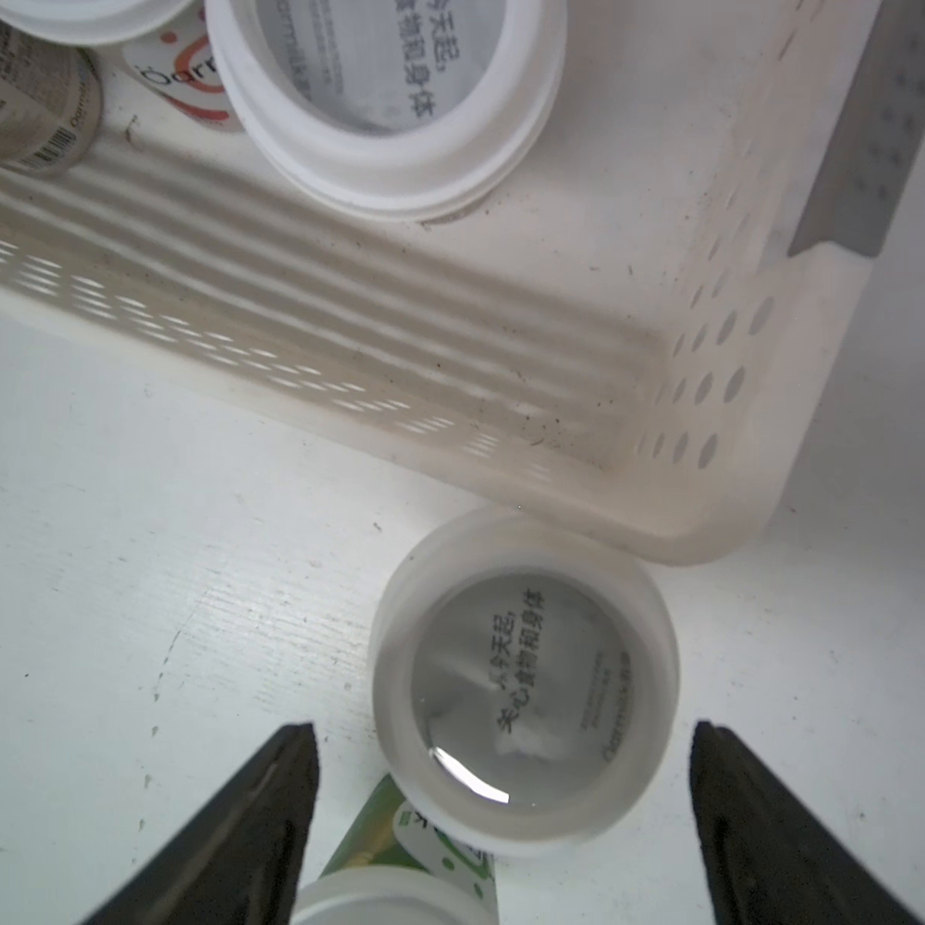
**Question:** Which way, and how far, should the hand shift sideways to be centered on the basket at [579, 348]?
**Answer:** Estimate: 0.028 m to the right.

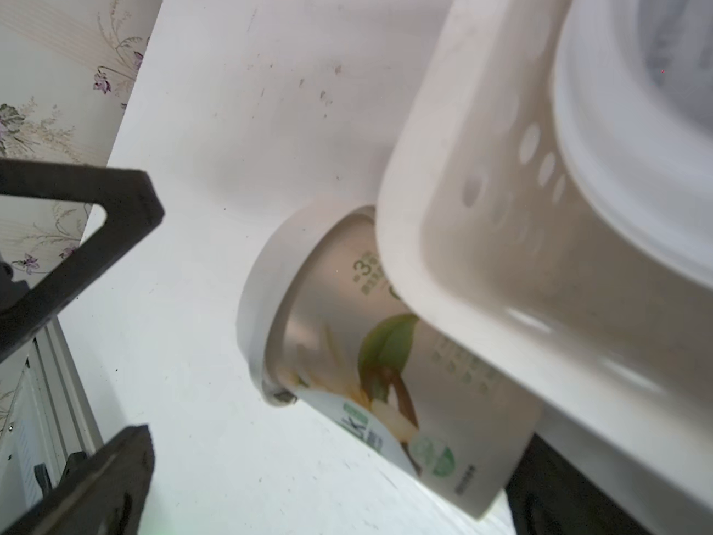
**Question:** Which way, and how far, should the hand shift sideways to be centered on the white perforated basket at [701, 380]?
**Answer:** Estimate: 0.096 m to the right.

